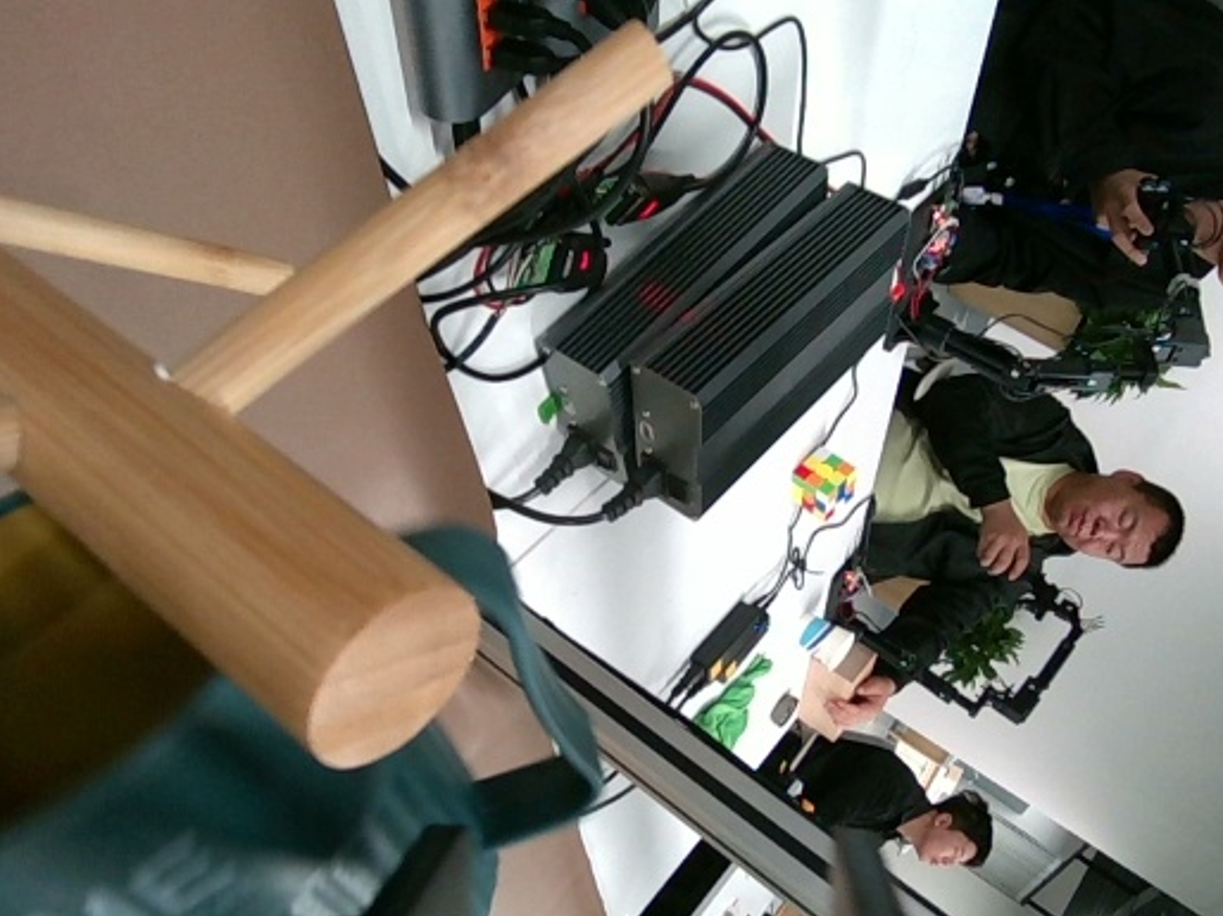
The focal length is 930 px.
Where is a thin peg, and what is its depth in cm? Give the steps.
Position in the image: (431, 215)
Edge pixels: (198, 394), (659, 48)
Size in pixels = sqrt((659 - 198)**2 + (394 - 48)**2) = 576 px
Real size ~ 7.7 cm
Distance = focal length * real size / size in pixels = 930 * 7.7 / 576 = 12.4 cm
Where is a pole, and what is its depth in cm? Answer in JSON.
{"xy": [298, 617], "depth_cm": 9.6}
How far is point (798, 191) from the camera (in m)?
0.64
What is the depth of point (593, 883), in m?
1.30
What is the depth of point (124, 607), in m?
0.13
